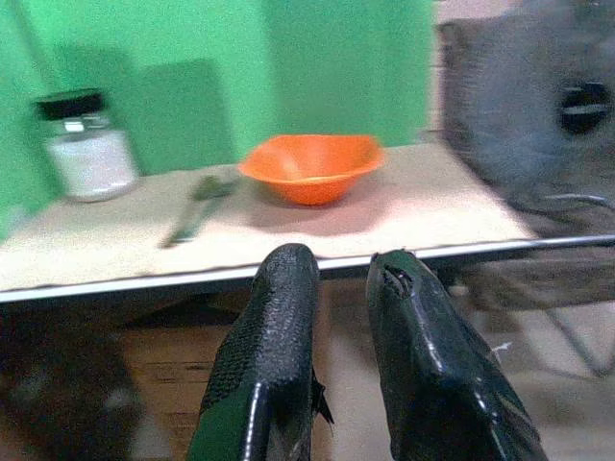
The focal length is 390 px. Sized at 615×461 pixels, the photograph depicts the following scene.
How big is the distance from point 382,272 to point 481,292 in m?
0.86

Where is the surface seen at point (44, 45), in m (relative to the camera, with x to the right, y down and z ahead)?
(-0.405, -0.284, 0.588)

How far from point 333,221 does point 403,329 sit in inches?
15.68

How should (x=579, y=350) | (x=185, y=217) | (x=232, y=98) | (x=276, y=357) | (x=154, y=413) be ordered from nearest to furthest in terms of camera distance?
(x=276, y=357) < (x=185, y=217) < (x=232, y=98) < (x=154, y=413) < (x=579, y=350)

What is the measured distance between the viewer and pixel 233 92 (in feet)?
2.06

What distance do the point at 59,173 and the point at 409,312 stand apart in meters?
0.66

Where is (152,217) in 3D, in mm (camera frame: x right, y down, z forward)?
(-214, -19, 526)

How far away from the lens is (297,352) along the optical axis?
63 mm

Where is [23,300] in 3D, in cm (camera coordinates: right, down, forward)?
(-28.1, 6.7, 37.9)

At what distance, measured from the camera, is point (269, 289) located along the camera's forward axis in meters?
0.07

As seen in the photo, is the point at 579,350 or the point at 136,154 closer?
the point at 136,154

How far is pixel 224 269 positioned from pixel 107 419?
2.235ft

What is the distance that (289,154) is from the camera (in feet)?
1.90

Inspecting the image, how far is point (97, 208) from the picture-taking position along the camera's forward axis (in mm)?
575

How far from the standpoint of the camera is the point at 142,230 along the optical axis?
493 mm

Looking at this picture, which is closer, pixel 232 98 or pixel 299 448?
pixel 299 448

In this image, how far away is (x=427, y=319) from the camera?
6.7cm

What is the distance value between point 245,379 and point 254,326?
0.01 m

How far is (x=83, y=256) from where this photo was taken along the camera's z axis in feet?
1.47

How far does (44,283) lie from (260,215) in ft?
0.81

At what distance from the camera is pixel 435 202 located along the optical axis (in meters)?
0.48

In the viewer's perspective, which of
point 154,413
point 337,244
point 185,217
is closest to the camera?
point 337,244

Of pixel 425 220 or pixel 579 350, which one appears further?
pixel 579 350
